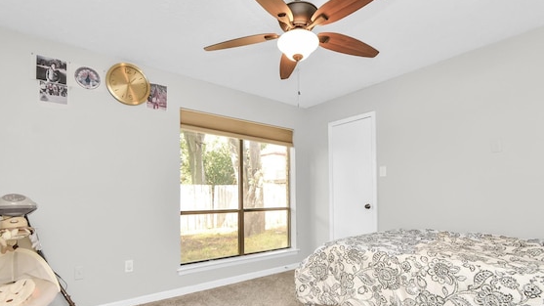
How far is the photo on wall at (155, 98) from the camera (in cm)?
305.3
